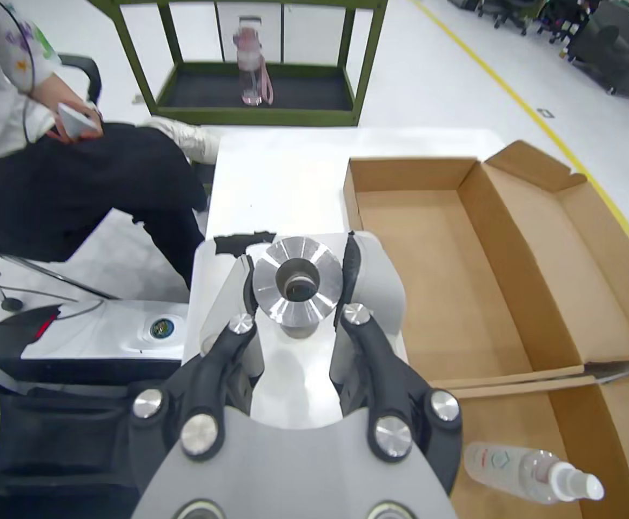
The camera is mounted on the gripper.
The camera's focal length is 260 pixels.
(1) Work out how much farther pixel column 567, row 386 lies from the camera than the bushing at column 274, row 287 does.
Solution: 13 cm
(2) Work out how much farther pixel column 540, row 39 lies from the camera than pixel column 508, row 367 does.
Solution: 227 cm
(3) Work out how much farther pixel column 349, row 128 lies from the camera than pixel column 512, row 183 does.
Solution: 12 cm
(4) Work out how much farther pixel column 483, row 104 lies from the camera than pixel column 71, row 365 does.
Solution: 120 cm
(5) I need the actual distance from pixel column 71, row 365 to pixel column 567, row 386, not the on-screen one.
Solution: 80 cm
